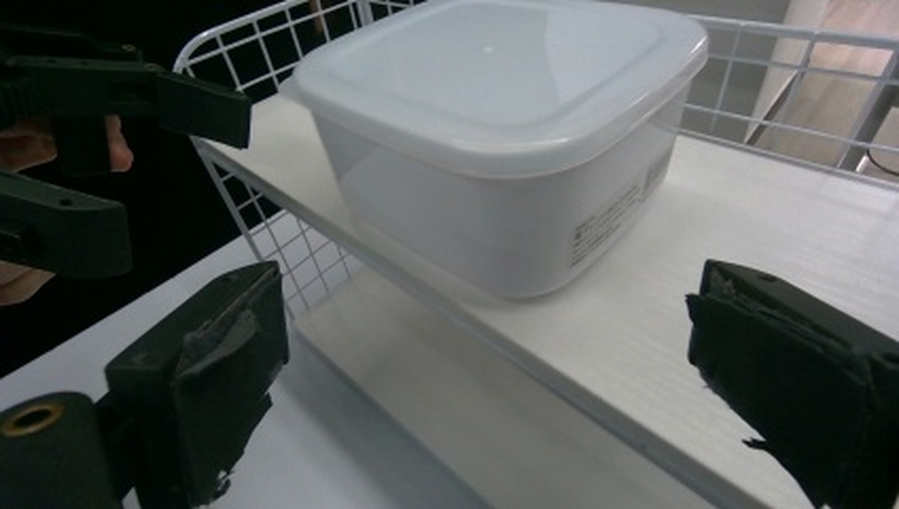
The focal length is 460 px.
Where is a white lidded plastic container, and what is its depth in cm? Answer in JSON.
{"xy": [499, 138], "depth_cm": 12.1}
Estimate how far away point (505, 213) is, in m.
0.13
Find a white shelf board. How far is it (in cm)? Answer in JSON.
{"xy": [766, 213], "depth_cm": 17.8}
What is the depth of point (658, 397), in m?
0.13
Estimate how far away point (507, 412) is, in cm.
32.7
